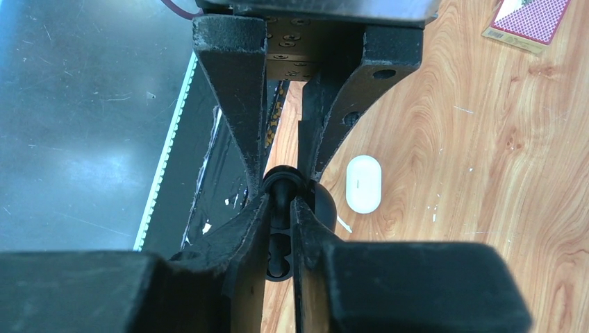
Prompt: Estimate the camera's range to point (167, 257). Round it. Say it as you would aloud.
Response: thirty-nine centimetres

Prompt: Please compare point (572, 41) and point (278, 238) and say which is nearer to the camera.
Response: point (278, 238)

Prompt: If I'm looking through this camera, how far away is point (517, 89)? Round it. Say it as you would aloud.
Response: thirty-four centimetres

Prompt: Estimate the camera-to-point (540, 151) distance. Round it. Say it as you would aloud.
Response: thirty-three centimetres

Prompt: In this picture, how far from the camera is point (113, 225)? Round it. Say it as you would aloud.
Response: forty-one centimetres

